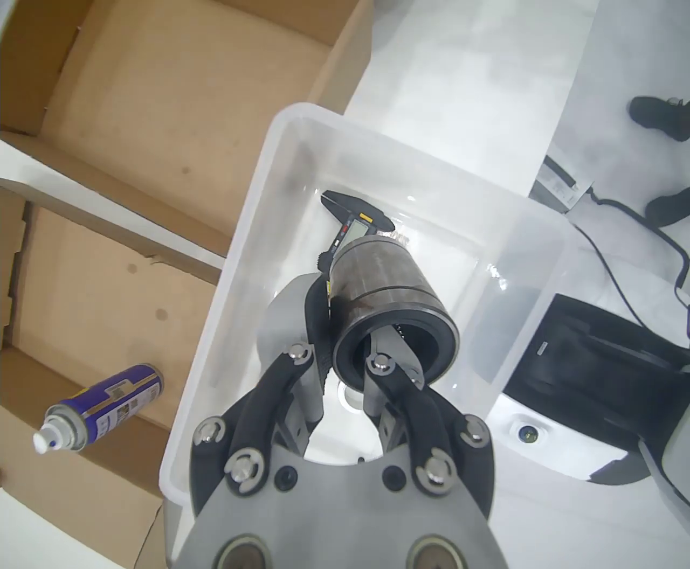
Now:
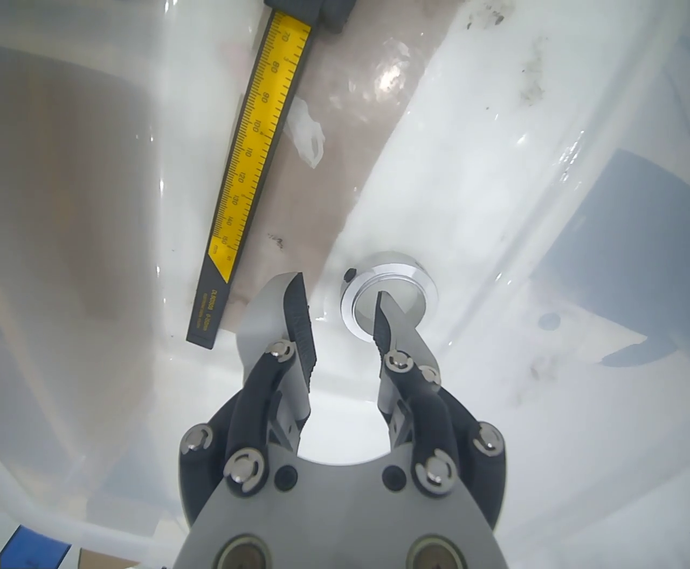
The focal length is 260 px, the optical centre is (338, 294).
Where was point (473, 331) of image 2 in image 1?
hidden
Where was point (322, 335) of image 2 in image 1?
[325, 408]
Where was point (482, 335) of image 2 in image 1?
hidden
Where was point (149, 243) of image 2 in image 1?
[248, 348]
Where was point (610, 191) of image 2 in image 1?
[469, 340]
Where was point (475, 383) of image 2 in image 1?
hidden
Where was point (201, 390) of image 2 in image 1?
hidden
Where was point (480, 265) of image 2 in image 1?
hidden
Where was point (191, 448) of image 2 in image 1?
on the gripper
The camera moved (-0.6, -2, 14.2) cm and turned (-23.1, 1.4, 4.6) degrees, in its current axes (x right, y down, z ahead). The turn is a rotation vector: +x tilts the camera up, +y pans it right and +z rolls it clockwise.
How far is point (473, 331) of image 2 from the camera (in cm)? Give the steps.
Same point in image 1: hidden, so can't triangulate
Depth ≈ 15.5 cm
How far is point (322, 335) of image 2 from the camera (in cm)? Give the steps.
Same point in image 1: (325, 408)
Lens distortion: small
Corrected for the turn = (325, 408) rotated by (23.1, -1.4, -4.6) degrees = (324, 298)
Parallax in y = 298 - 335 = -37 px
Pixels from centre = 298 - 294 = 4 px
Depth = (focal length × move down - pixels from centre × move ahead) / parallax = (260 × (-2) - 4 × 14.2) / (-37) = (-520 - 56.8) / (-37) = -576.8 / (-37) = 15.6 cm
